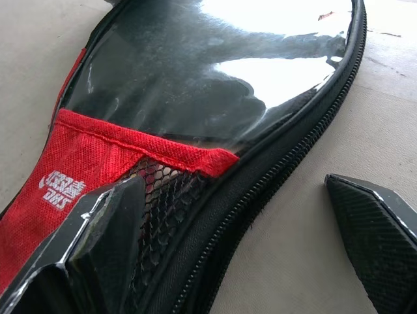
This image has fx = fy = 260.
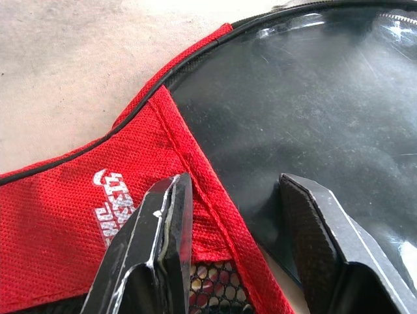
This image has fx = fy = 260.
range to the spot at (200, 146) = 0.108 m.
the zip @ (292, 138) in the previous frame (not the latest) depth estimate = 0.093 m.
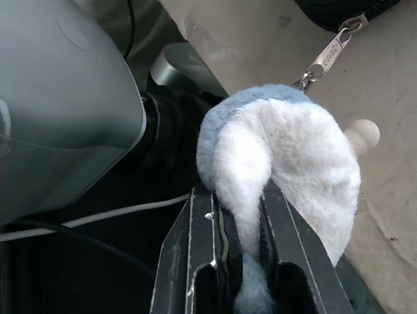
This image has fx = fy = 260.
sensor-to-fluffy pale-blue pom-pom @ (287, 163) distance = 0.087 m.
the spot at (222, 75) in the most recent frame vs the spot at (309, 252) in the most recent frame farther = The spot at (222, 75) in the most recent frame.
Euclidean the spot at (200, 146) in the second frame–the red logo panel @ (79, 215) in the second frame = 0.054 m.
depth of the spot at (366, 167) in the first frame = 0.096 m.
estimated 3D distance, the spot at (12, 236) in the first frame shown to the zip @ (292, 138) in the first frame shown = 0.127 m.
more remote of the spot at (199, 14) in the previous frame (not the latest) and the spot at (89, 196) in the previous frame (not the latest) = The spot at (199, 14) in the previous frame (not the latest).
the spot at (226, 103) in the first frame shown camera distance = 0.107 m.
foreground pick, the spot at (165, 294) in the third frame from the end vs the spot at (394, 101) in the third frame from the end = The spot at (165, 294) in the third frame from the end.
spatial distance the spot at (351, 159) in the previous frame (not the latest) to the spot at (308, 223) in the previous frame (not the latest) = 0.050 m.
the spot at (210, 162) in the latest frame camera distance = 0.078 m.
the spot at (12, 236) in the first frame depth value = 0.114 m.
